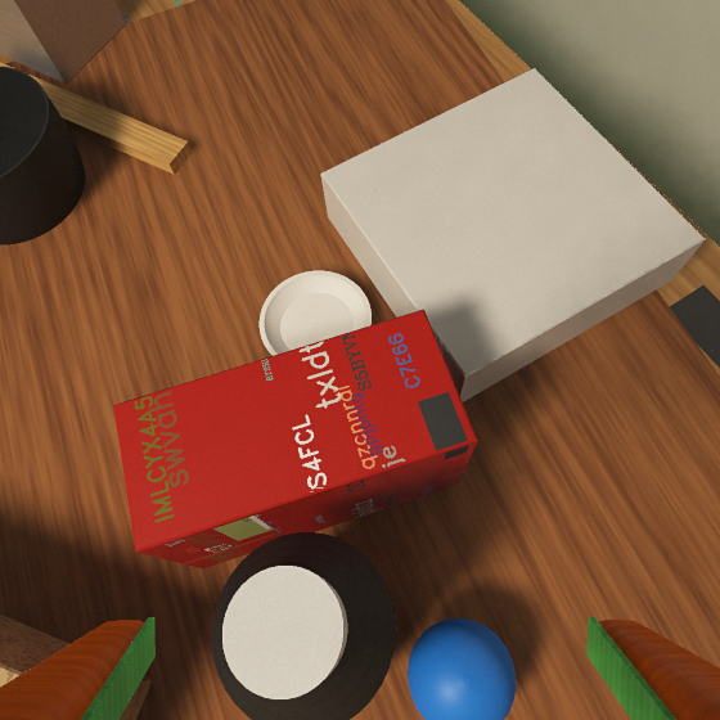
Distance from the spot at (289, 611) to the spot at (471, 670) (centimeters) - 9.2 centimeters
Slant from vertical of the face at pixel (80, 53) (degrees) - 0 deg
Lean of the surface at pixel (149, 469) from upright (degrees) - 90 deg
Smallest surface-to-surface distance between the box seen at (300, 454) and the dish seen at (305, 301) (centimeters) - 1.6 centimeters
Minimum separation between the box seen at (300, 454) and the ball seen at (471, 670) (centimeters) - 5.0 centimeters
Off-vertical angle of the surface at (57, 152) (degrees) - 2 deg
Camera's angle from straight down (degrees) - 23 deg
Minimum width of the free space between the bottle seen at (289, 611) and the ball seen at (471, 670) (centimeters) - 0.7 centimeters
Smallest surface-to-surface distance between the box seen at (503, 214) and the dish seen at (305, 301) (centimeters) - 0.9 centimeters
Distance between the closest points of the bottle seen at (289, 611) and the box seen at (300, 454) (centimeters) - 1.0 centimeters
